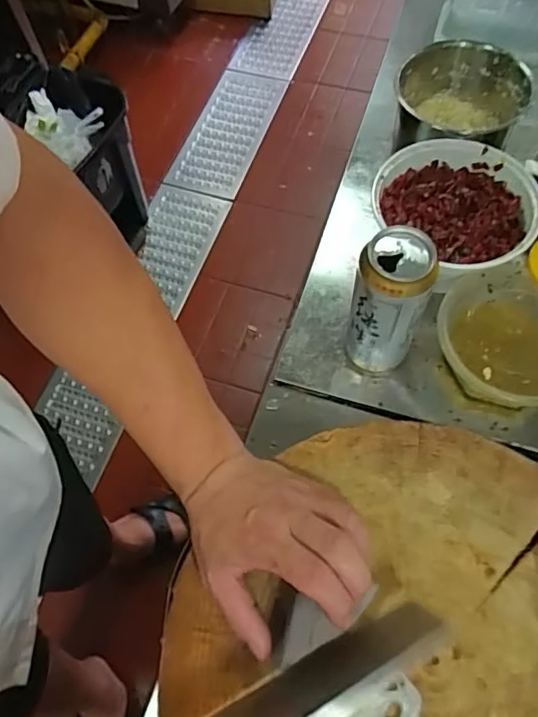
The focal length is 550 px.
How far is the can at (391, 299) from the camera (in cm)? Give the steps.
Opposite edges: (412, 227), (359, 368)
Physical size ≈ 14.0 cm
Apparent size = √((412 - 359)² + (368 - 227)²) = 151 px
Depth = focal length × physical size / apparent size = 550 × 14.0 / 151 = 51.0 cm
